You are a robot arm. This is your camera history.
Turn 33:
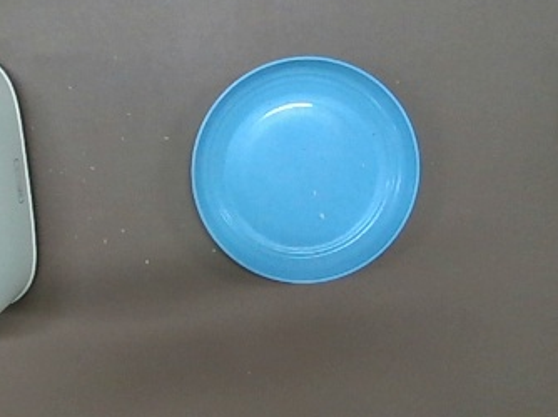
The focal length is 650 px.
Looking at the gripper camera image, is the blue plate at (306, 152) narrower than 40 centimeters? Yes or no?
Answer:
Yes
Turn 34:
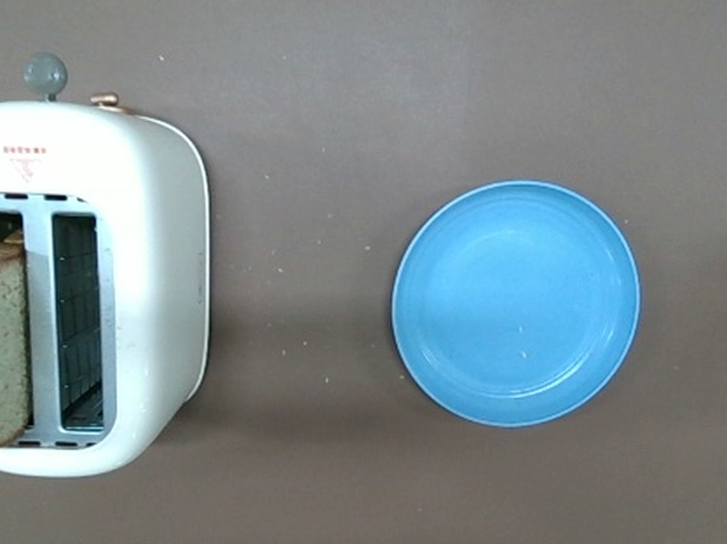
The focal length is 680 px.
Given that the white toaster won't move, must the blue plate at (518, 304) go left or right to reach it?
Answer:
Left
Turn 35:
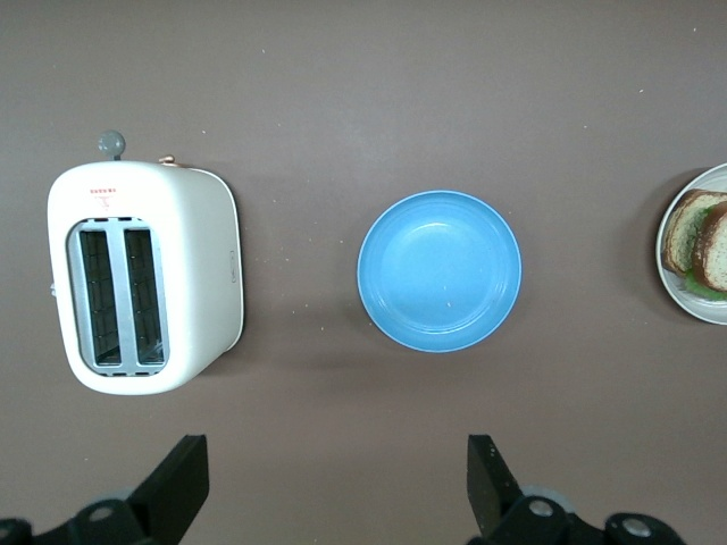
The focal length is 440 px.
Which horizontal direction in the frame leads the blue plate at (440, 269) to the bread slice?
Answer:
Right
